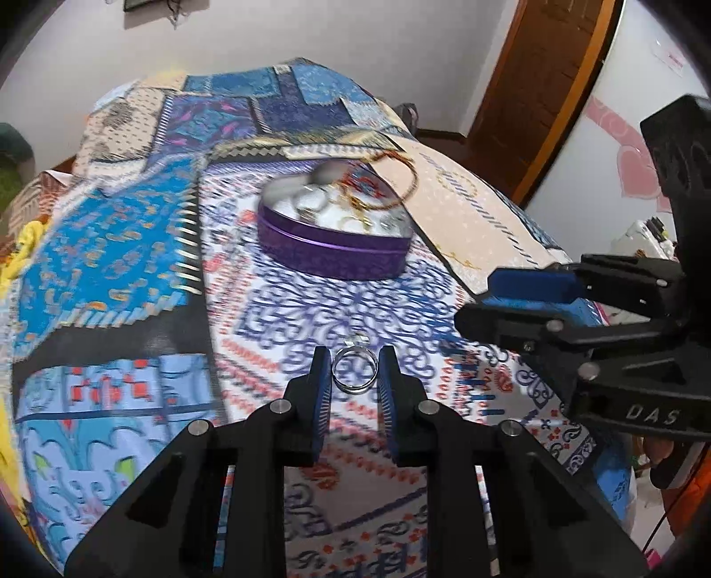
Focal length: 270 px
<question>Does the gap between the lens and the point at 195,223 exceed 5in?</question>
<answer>yes</answer>
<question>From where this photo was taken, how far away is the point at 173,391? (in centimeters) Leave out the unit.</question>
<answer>10.6</answer>
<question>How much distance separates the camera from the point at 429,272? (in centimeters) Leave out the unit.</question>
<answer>18.4</answer>
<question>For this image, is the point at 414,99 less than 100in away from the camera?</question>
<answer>yes</answer>
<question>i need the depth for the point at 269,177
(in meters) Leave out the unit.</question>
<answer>0.219</answer>
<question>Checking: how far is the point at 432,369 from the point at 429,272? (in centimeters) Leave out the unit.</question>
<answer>7.3</answer>
